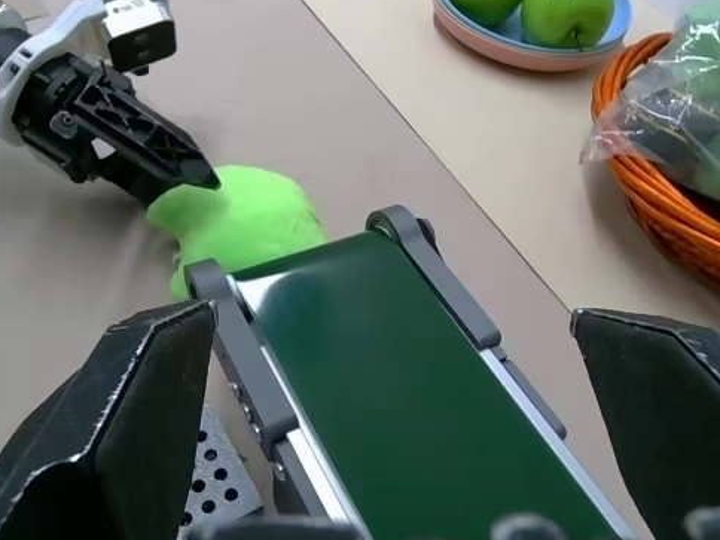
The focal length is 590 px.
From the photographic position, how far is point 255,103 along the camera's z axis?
433mm

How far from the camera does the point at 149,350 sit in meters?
0.07

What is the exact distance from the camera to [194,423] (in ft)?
0.29

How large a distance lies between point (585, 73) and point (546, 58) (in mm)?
64

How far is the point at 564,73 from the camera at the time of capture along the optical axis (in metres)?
0.52

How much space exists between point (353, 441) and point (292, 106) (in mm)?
305

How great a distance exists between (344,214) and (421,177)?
0.07 meters

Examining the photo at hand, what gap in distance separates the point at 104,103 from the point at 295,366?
174mm

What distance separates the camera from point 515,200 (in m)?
0.41

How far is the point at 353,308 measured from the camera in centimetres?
23.6

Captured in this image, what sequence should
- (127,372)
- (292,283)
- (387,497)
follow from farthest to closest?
(292,283), (387,497), (127,372)

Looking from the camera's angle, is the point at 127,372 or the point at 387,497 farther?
the point at 387,497

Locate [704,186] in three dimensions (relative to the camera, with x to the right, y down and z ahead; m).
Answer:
(0.200, -0.048, 0.342)

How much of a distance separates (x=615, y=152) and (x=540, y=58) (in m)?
0.16

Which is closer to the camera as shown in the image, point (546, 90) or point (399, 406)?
point (399, 406)

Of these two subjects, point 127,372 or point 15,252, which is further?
point 15,252

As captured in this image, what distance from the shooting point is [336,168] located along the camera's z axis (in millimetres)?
399

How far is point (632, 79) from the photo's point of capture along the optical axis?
35.6 cm

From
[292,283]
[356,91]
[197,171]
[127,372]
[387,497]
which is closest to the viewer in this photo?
[127,372]

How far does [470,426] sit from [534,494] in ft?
0.10

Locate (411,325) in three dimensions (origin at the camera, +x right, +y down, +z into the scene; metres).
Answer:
(0.020, 0.022, 0.234)

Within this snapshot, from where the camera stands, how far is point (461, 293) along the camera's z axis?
0.25 metres

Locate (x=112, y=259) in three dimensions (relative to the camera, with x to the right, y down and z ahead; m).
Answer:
(-0.139, -0.006, 0.327)
